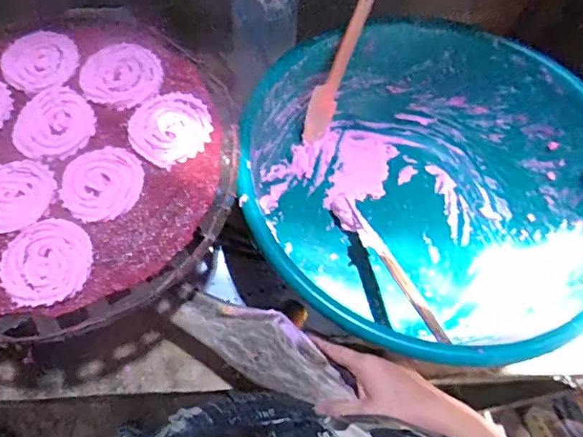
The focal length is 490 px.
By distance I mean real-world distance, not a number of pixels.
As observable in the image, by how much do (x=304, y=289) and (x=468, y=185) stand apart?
1.253 feet

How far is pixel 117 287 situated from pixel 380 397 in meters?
0.259

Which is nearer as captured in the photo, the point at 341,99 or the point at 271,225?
the point at 271,225

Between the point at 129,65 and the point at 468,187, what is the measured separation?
505 mm

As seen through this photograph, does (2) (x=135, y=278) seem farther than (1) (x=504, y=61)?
No

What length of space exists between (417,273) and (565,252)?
16.3 cm

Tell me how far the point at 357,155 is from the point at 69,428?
980 millimetres

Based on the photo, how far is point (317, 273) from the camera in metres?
0.665

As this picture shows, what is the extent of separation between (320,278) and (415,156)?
0.839ft

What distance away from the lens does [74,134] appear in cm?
48.4

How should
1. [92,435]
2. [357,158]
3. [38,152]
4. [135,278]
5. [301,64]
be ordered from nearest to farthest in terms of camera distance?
[135,278]
[38,152]
[301,64]
[357,158]
[92,435]

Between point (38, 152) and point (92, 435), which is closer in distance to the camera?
point (38, 152)

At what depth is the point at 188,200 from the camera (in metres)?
0.465

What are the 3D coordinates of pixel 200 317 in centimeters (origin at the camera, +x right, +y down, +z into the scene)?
(-9.9, 10.6, 52.0)

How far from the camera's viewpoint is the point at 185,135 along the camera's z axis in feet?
1.621

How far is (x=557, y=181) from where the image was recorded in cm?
67.9

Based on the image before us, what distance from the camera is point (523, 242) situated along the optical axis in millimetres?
703

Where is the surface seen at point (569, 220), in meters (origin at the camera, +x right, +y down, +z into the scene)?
(0.325, 0.002, 0.648)

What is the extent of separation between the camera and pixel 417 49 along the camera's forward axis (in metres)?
0.699

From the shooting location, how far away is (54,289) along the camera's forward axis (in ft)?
1.321

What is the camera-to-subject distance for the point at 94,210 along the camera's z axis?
1.461ft

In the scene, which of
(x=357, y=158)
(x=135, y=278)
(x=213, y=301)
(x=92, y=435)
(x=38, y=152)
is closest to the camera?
(x=135, y=278)

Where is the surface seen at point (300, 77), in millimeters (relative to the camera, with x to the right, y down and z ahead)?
(9, -184, 646)
